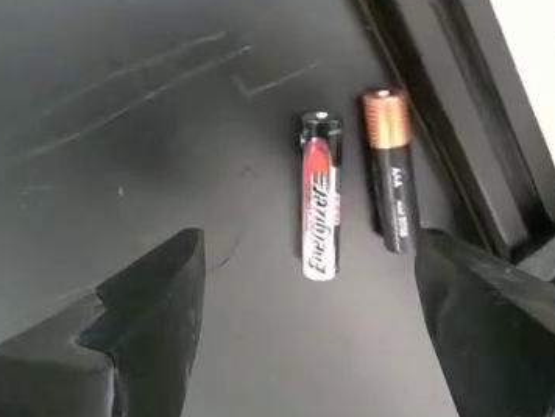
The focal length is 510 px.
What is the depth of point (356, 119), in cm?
12.9
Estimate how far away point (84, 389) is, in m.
0.052
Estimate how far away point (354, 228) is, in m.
0.138
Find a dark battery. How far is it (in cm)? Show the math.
Pixel: (387, 102)
Edge pixels: (384, 89), (398, 252)
Apparent span = √((398 - 384)² + (252 - 89)²) = 164 px
Actual span ≈ 4.3 cm
Depth = focal length · actual span / apparent span = 510 · 4.3 / 164 = 13.4 cm
